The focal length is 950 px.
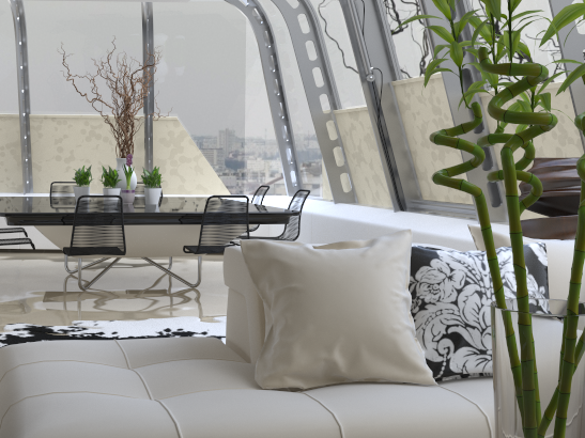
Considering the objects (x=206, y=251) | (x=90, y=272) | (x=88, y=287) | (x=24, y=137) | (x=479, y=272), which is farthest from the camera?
(x=24, y=137)

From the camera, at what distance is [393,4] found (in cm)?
835

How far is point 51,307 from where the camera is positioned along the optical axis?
24.6 ft

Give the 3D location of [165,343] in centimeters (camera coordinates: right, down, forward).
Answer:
(-49, 48, 364)

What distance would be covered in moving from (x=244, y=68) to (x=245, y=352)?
27.6 feet

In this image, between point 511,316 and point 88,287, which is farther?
point 88,287

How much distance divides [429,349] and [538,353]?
1.52 meters

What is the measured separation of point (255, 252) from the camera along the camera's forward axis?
3302 mm

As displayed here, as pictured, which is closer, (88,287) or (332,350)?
(332,350)

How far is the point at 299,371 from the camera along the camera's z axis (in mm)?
3040

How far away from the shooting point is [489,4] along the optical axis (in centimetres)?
156

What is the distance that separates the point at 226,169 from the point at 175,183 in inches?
26.4

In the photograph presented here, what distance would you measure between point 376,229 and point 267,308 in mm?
5457

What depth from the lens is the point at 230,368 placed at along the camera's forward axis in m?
3.23

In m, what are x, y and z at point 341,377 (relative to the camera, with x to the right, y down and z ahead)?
(0.16, 0.51, 3.10)

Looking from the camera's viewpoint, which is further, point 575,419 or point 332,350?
point 332,350

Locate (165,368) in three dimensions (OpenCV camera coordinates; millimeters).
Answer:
(-436, 509, 3244)

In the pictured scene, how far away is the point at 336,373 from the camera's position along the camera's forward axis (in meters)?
3.07

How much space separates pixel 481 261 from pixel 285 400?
0.92 meters

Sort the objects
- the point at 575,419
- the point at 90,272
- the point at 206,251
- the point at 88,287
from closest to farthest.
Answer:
the point at 575,419 < the point at 206,251 < the point at 88,287 < the point at 90,272

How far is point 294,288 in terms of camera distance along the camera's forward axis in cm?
314

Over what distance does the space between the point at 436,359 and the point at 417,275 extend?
1.01 feet

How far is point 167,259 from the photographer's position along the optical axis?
441 inches
